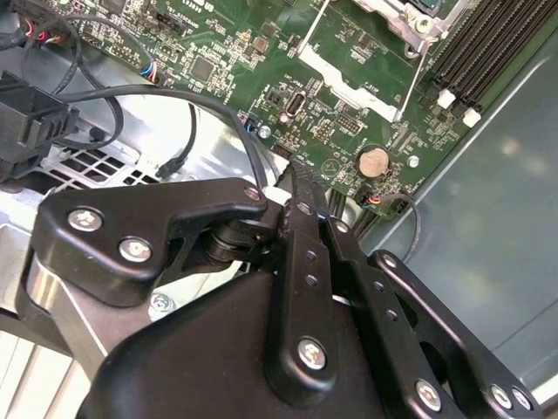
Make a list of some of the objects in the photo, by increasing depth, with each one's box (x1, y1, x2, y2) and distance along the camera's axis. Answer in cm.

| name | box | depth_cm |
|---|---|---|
| black plastic part | [81, 273, 385, 419] | 5.9 |
| black plastic part | [31, 179, 268, 307] | 8.2 |
| black plastic part | [369, 251, 542, 418] | 8.7 |
| black plastic part | [0, 72, 78, 182] | 14.8 |
| black cable | [21, 0, 82, 94] | 19.1 |
| black cable | [64, 14, 154, 65] | 19.7 |
| black memory slot | [432, 0, 503, 84] | 19.8 |
| green motherboard | [42, 0, 556, 202] | 20.4 |
| black cable | [58, 85, 268, 189] | 20.7 |
| black cable | [56, 61, 124, 150] | 20.7 |
| black cable | [381, 194, 422, 263] | 22.3 |
| black cable | [156, 103, 197, 179] | 24.2 |

